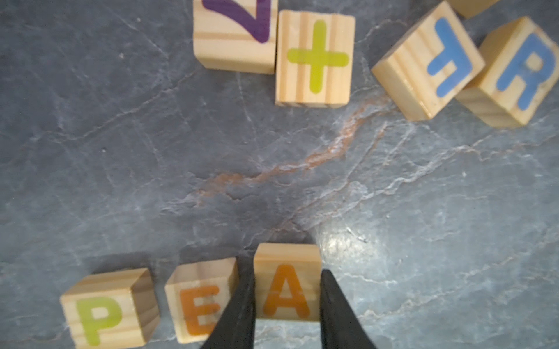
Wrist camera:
Input: Do I correct left or right to get aligned with the block at (109, 304)?
Output: left
